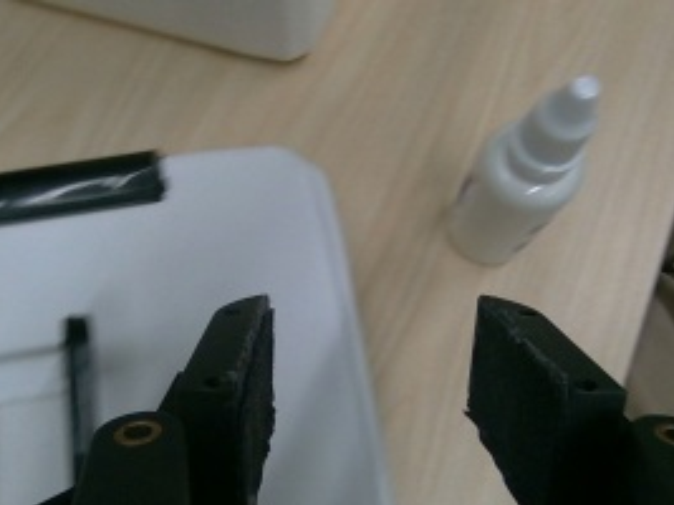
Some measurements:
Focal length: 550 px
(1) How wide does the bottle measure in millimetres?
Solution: Close to 27 millimetres.
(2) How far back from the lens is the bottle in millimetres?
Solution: That's 155 millimetres.
